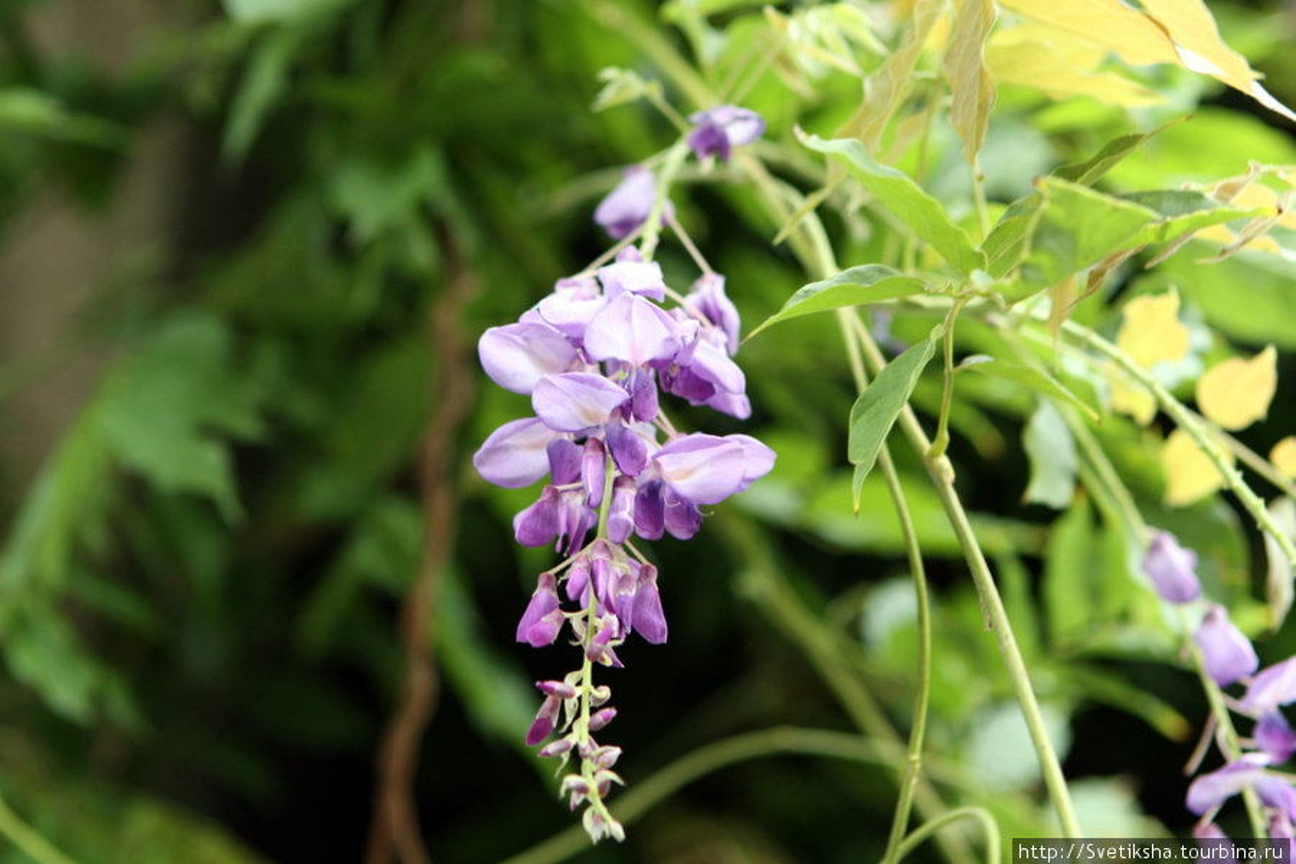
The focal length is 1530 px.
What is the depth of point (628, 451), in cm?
28.8
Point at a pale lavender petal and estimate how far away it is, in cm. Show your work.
Position in the image: (524, 354)
Edge pixels: (480, 356), (576, 352)
Size in the image = √((576 − 480)² + (356 − 352)²) = 96 px
Physical size ≈ 1.9 cm
Distance from the camera = focal length × physical size / size in the image = 1530 × 1.9 / 96 = 30.3 cm
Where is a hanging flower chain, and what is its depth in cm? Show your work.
Position in the image: (617, 452)
Edge pixels: (588, 833), (709, 113)
Size in the image = √((709 − 588)² + (833 − 113)²) = 730 px
Physical size ≈ 14.1 cm
Distance from the camera = focal length × physical size / size in the image = 1530 × 14.1 / 730 = 29.6 cm
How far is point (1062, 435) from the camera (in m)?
0.417
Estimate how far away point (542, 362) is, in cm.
30.2
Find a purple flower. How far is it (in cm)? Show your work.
Position in the image: (632, 333)
Edge pixels: (586, 330), (694, 326)
Size in the image = √((694 − 586)² + (330 − 326)²) = 108 px
Physical size ≈ 2.1 cm
Distance from the camera = focal length × physical size / size in the image = 1530 × 2.1 / 108 = 29.8 cm
